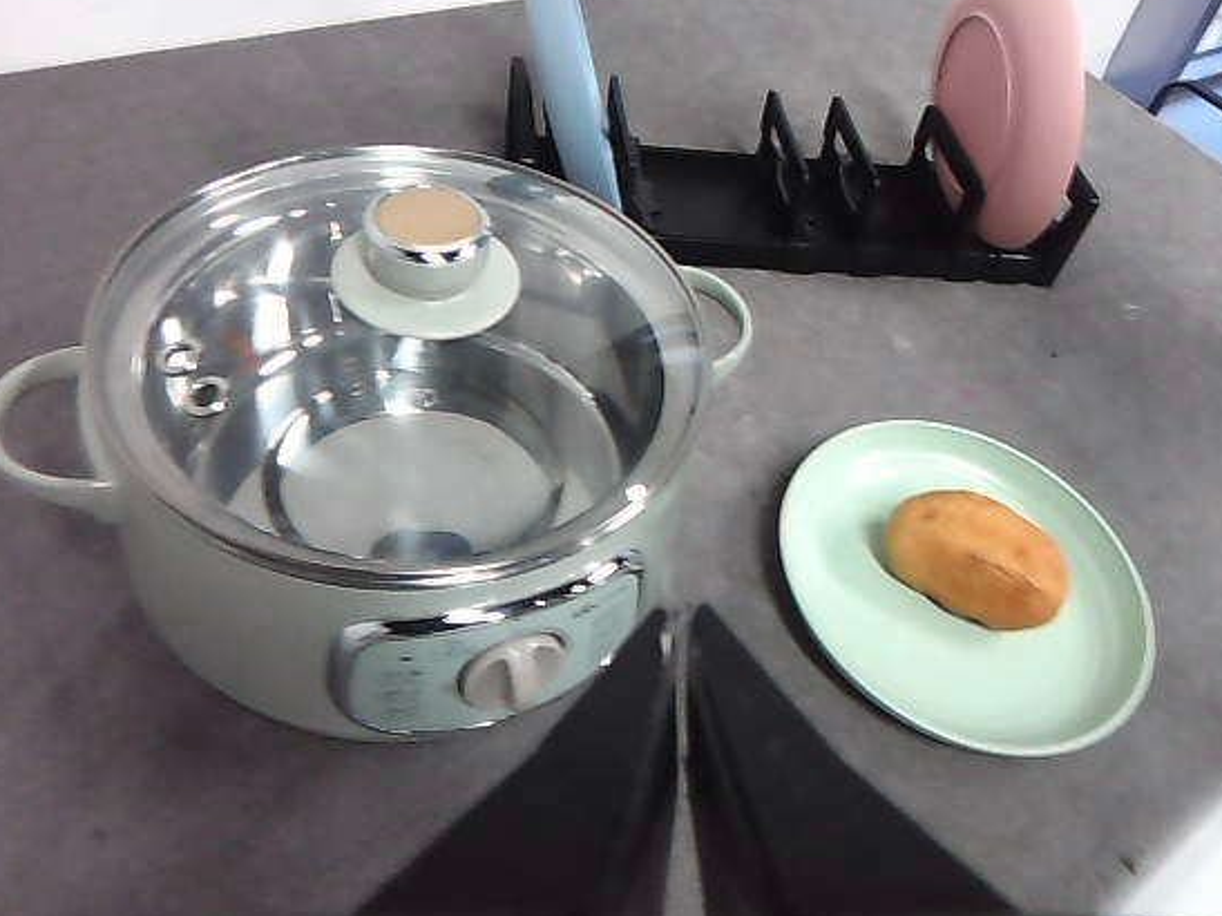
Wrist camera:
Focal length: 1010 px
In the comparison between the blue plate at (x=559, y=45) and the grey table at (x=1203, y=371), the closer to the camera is the blue plate.
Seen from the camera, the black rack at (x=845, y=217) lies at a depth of 74 centimetres.
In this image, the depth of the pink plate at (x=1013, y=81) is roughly 65 centimetres.
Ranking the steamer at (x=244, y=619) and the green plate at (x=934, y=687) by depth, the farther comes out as the green plate.
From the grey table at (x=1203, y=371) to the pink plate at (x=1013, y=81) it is 26 centimetres.
